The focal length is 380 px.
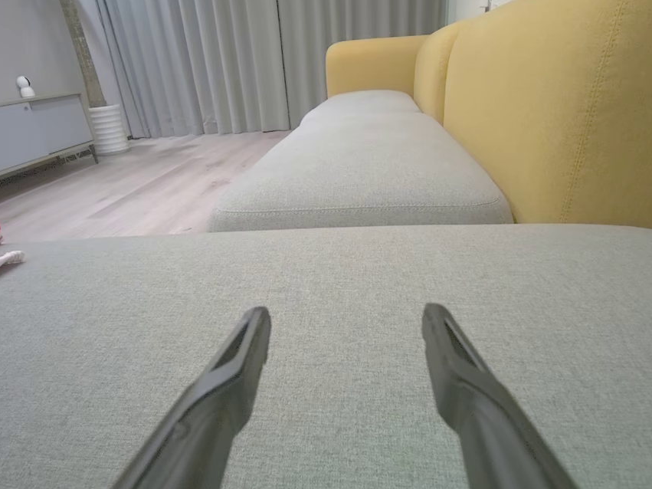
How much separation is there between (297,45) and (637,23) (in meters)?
3.525

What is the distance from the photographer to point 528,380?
0.700 ft

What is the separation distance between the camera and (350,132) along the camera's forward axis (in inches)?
43.32

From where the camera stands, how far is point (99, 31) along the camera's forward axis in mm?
3621

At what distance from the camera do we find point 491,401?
7.1 centimetres

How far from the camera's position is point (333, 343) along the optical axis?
253 millimetres

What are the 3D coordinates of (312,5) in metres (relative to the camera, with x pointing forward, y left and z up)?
(3.451, 0.107, 2.038)

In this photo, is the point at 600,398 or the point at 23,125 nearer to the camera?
the point at 600,398

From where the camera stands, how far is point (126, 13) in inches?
141.89

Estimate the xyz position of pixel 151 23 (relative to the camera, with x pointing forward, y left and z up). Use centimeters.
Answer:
(362.6, 156.5, 197.6)

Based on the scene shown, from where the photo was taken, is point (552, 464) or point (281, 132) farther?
point (281, 132)

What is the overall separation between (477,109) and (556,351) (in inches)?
36.23

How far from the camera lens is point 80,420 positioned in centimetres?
21.4

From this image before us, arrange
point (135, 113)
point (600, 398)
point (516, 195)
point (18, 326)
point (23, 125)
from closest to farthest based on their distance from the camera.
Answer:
1. point (600, 398)
2. point (18, 326)
3. point (516, 195)
4. point (23, 125)
5. point (135, 113)

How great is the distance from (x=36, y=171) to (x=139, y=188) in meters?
1.339

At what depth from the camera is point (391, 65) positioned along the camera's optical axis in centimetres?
268.8

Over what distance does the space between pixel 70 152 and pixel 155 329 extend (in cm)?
308.3

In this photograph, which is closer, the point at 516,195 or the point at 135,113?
the point at 516,195

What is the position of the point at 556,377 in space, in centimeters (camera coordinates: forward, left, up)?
(21.4, -14.0, -8.0)

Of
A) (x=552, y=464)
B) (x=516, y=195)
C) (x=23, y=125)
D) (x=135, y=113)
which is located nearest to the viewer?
(x=552, y=464)

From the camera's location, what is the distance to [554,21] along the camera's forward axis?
60.0 centimetres

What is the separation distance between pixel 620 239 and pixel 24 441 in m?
0.542

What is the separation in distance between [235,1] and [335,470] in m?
4.057
